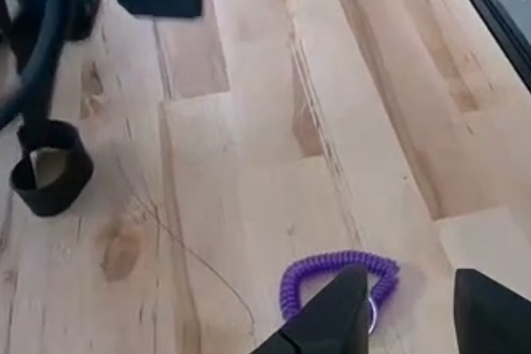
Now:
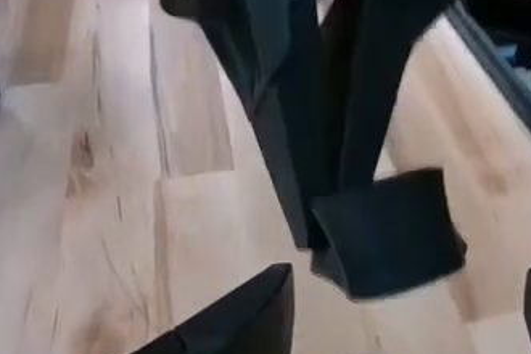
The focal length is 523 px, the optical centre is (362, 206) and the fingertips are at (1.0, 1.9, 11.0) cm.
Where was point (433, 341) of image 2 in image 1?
[405, 235]
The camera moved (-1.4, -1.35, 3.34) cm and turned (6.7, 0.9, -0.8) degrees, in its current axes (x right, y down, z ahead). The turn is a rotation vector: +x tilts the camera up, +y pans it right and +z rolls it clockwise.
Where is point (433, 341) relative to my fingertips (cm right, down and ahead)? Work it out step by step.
In image 1: (405, 235)
Lens distortion: small
Corrected for the turn = (405, 235) rotated by (-6.7, -0.9, 0.8) degrees = (396, 298)
Shift in y = 298 - 341 = -43 px
Pixels from centre = 298 - 206 = 92 px
Depth = (focal length * move down - pixels from centre * move ahead) / shift = (523 * (-1.35) - 92 * 3.34) / (-43) = (-706.05 - 307.28) / (-43) = -1013.33 / (-43) = 23.6 cm
Right of the camera = (x - centre x) * depth / focal length = (433 - 362) * 23.6 / 523 = 3.2 cm
Down from the camera = (y - centre y) * depth / focal length = (341 - 206) * 23.6 / 523 = 6.1 cm
Offset = (right, down, depth) - fingertips = (3.2, 6.1, 23.6) - (1.0, 1.9, 11.0) = (2.2, 4.2, 12.6) cm
Is that point where the fingertips would close? no
